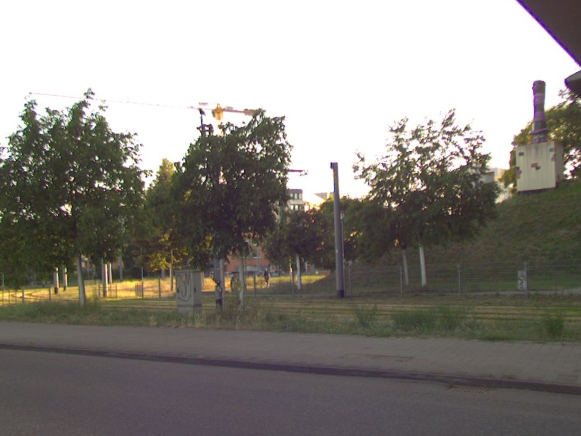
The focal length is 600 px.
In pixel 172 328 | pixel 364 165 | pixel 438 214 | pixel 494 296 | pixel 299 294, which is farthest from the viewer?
pixel 299 294

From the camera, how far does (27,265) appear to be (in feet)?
66.3

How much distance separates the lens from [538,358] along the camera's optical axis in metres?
9.66

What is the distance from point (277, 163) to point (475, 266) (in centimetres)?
2237

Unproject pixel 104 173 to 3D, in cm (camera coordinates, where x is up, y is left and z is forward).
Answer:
(161, 689, 2189)

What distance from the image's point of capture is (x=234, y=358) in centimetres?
1055

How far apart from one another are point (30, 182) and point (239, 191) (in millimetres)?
8304

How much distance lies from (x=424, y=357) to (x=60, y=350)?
24.8 feet

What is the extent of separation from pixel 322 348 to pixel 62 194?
42.0ft

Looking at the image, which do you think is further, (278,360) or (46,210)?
(46,210)

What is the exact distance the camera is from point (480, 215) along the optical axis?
27.4 m

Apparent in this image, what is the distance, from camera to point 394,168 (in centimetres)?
3023

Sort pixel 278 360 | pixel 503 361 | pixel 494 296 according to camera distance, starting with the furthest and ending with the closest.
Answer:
pixel 494 296
pixel 278 360
pixel 503 361

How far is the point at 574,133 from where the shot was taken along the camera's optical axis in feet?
153

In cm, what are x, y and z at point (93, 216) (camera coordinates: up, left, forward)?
(5, 629, 1870)

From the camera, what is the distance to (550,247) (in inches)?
1367

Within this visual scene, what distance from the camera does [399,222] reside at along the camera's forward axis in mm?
30989

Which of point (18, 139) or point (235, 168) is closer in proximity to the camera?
point (235, 168)

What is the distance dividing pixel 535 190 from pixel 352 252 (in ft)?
41.6

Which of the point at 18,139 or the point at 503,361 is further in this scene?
the point at 18,139

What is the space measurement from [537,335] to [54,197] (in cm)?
1581

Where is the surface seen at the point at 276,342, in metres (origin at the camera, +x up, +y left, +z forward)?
(-2.56, 0.31, 12.46)

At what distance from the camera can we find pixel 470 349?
10.8m
